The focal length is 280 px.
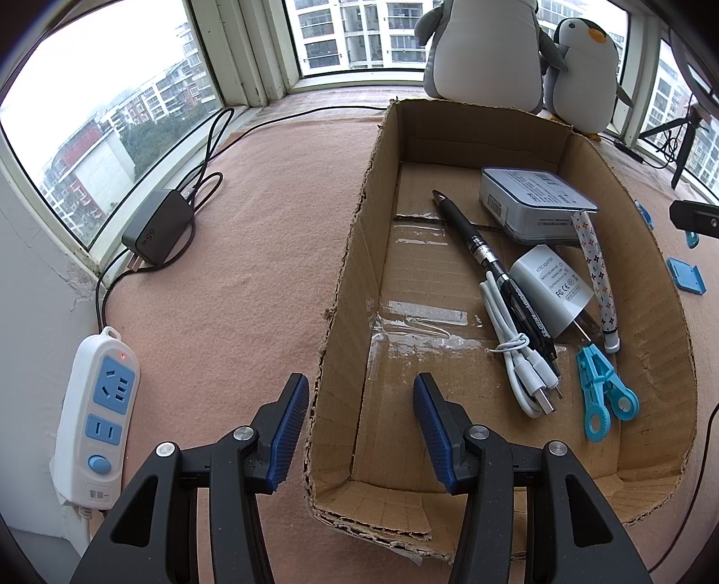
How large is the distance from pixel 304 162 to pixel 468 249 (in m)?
0.187

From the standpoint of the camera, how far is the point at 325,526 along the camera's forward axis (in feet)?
0.337

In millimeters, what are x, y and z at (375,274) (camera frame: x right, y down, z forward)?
(8, -17, 144)

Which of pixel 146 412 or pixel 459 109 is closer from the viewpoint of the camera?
pixel 146 412

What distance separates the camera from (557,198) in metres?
0.128

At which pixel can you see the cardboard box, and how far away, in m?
[359, 252], 0.113 m

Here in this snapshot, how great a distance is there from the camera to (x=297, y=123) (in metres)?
0.312

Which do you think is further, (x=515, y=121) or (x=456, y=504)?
(x=515, y=121)

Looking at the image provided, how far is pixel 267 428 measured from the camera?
8.0 cm

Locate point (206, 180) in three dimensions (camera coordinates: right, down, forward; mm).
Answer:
(-181, -148, 264)

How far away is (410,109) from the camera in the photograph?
7.07 inches

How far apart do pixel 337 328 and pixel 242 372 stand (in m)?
0.090

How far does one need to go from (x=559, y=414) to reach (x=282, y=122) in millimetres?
442

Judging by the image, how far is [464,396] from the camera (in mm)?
123

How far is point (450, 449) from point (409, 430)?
5.0cm

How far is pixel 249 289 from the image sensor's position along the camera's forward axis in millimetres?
177

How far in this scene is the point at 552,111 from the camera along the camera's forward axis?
280 millimetres
